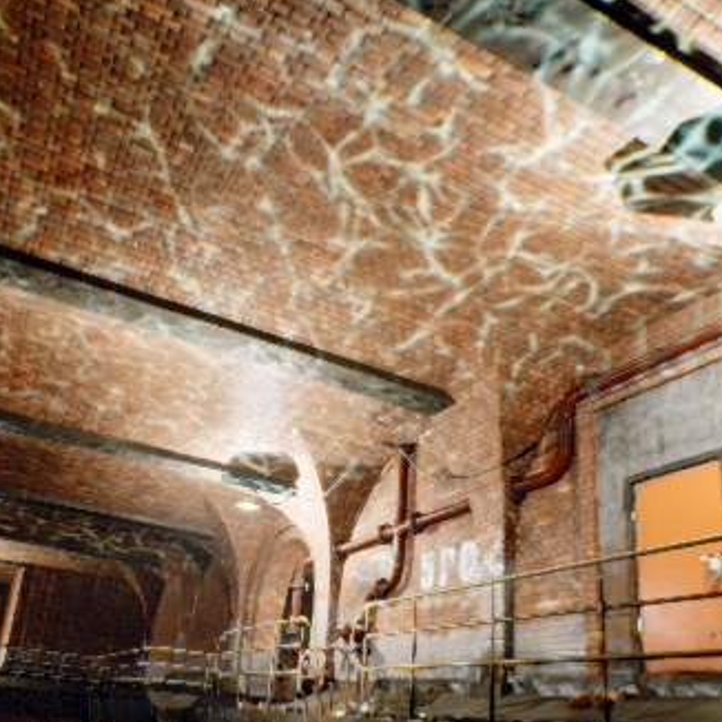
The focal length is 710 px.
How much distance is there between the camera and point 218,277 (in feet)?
27.1

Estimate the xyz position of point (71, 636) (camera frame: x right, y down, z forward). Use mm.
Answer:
(-10503, 9989, 23498)

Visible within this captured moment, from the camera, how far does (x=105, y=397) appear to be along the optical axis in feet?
37.8

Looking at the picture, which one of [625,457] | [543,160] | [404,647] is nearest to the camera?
[543,160]

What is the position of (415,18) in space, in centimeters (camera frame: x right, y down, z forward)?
(33, -224, 538)

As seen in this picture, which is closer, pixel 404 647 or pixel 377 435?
pixel 404 647

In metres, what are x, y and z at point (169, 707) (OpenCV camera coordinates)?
(-4.20, 7.61, 14.16)

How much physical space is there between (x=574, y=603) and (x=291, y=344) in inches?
186

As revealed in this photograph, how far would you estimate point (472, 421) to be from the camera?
1008cm

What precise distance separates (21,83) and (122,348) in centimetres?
449

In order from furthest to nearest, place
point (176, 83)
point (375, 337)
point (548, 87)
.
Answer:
1. point (375, 337)
2. point (176, 83)
3. point (548, 87)

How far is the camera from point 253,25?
18.5 ft

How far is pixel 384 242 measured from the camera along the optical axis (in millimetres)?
7921

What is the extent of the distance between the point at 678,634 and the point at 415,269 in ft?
15.5

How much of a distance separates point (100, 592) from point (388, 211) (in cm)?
2226

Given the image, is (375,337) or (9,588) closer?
(375,337)

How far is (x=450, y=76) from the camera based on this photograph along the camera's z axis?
586 cm

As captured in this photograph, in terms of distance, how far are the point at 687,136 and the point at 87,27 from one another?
15.1ft

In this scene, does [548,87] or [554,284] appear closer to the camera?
[548,87]

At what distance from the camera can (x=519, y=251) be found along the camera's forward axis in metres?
7.97

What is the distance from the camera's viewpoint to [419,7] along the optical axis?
5111 mm

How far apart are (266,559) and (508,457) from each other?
9.30 metres

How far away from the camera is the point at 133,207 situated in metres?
7.43
